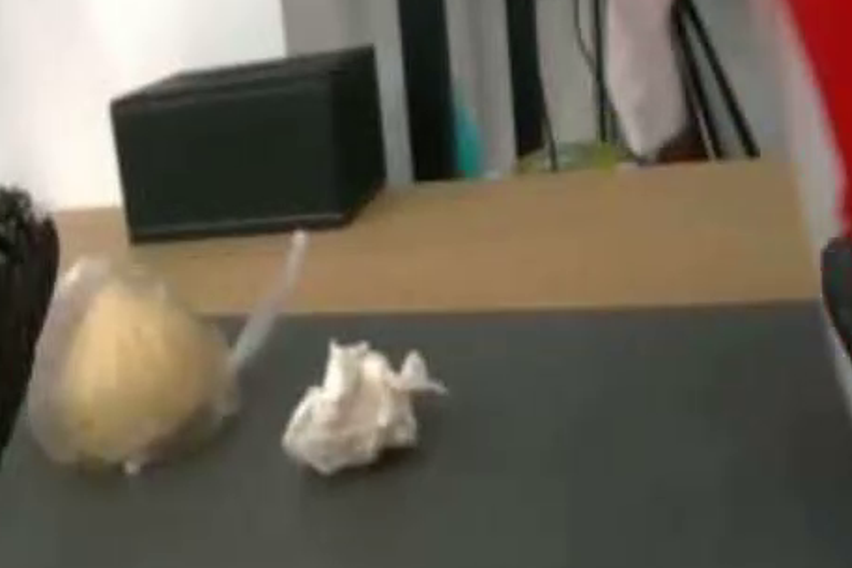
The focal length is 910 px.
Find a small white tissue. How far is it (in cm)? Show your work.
Pixel: (354, 417)
Opposite edges: (319, 385), (415, 439)
Apparent span = sqrt((415 - 319)^2 + (439 - 385)^2) = 110 px
Physical span: about 4.9 cm
Distance = focal length * physical span / apparent span = 910 * 4.9 / 110 = 40.5 cm
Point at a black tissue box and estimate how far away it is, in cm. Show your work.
Pixel: (266, 146)
Opposite edges: (120, 168), (381, 132)
Apparent span = sqrt((381 - 120)^2 + (168 - 132)^2) = 263 px
Physical span: about 22.0 cm
Distance = focal length * physical span / apparent span = 910 * 22.0 / 263 = 76.1 cm
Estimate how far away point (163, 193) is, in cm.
75.6
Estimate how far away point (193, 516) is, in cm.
40.1
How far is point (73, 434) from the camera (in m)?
0.424
